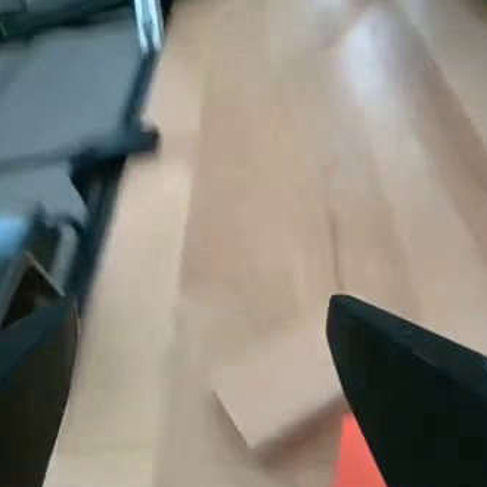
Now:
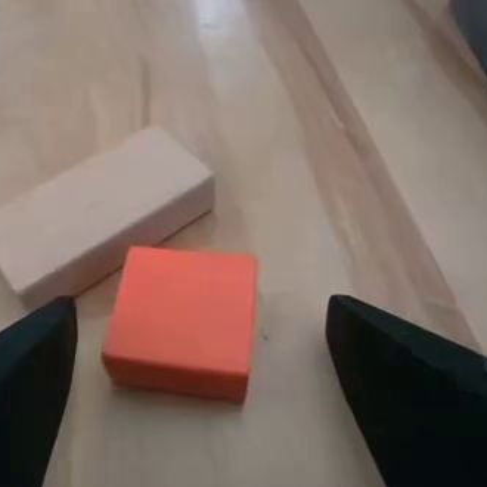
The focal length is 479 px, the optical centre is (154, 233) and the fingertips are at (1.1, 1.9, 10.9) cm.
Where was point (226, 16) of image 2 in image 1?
[405, 159]
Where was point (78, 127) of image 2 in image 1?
[278, 281]
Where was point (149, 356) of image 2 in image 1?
out of view
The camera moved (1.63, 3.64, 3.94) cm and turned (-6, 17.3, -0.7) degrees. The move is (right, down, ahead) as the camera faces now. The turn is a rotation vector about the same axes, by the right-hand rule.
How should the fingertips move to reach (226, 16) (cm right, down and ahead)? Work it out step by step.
Same point in image 1: (405, 159)
Lens distortion: small
Without the rotation = (405, 159) rotated by (6, -17.3, 0.7) degrees = (246, 119)
Parallax in y = 119 - 16 = 103 px
Pixels from centre = 119 - 233 = -114 px
Depth = (focal length × move down - pixels from centre × move ahead) / parallax = (479 × 3.64 - (-114) × 3.94) / 103 = (1743.56 - (-449.16)) / 103 = 2192.72 / 103 = 21.3 cm
Right of the camera = (x - centre x) × depth / focal length = (226 - 154) × 21.3 / 479 = 3.2 cm
Down from the camera = (y - centre y) × depth / focal length = (16 - 233) × 21.3 / 479 = -9.6 cm
Offset = (right, down, depth) - fingertips = (3.2, -9.6, 21.3) - (1.1, 1.9, 10.9) = (2.1, -11.5, 10.4) cm
Between the fingers? no
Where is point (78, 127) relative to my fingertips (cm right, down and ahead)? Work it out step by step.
Same point in image 1: (278, 281)
Lens distortion: small
Without the rotation = (278, 281) rotated by (6, -17.3, 0.7) degrees = (130, 230)
Parallax in y = 230 - 127 = 103 px
Pixels from centre = 230 - 233 = -3 px
Depth = (focal length × move down - pixels from centre × move ahead) / parallax = (479 × 3.64 - (-3) × 3.94) / 103 = (1743.56 - (-11.82)) / 103 = 1755.38 / 103 = 17.0 cm
Right of the camera = (x - centre x) × depth / focal length = (78 - 154) × 17.0 / 479 = -2.7 cm
Down from the camera = (y - centre y) × depth / focal length = (127 - 233) × 17.0 / 479 = -3.8 cm
Offset = (right, down, depth) - fingertips = (-2.7, -3.8, 17.0) - (1.1, 1.9, 10.9) = (-3.8, -5.7, 6.1) cm
Between the fingers? no
